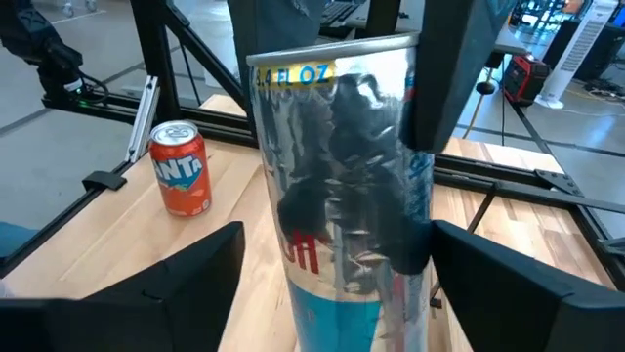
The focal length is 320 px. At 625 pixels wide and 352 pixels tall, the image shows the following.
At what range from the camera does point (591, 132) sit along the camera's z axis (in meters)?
2.731

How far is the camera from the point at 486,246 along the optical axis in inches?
3.23

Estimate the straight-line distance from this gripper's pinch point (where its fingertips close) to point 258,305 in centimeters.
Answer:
28.2

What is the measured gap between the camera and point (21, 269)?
361mm

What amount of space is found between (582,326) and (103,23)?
4847mm

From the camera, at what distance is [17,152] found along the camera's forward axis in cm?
185.1

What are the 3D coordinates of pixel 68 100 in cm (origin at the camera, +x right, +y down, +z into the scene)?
(-49.3, -15.8, 63.6)

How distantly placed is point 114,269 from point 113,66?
10.361ft

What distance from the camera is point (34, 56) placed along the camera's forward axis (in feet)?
1.824

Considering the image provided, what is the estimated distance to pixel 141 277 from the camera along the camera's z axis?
0.218 ft

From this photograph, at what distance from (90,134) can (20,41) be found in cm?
180.1

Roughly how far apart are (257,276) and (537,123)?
10.606ft

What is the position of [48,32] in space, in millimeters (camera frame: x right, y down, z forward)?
(-449, -248, 535)

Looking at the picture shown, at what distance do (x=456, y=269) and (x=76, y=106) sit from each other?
77.4cm

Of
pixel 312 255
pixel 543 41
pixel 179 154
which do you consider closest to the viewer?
pixel 312 255

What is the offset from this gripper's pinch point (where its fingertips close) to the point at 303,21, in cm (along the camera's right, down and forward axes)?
(-1.3, -7.7, 0.8)

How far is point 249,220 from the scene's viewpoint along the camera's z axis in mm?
452

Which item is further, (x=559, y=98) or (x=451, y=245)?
(x=559, y=98)

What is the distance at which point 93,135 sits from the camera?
6.725ft

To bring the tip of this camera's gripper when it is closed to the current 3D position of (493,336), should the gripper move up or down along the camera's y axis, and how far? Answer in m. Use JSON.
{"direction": "down", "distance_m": 0.020}

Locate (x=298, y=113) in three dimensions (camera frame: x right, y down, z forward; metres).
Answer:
(-0.003, -0.015, 0.076)

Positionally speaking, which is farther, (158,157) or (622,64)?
(622,64)

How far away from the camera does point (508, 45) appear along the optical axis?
78.4cm

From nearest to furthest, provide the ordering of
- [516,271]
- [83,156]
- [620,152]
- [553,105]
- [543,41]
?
[516,271]
[83,156]
[620,152]
[553,105]
[543,41]

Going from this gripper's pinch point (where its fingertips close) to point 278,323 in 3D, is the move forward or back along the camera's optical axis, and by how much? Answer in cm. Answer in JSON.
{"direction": "forward", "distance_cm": 23.0}

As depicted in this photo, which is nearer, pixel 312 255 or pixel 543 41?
pixel 312 255

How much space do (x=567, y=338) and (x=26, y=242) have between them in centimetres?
52.4
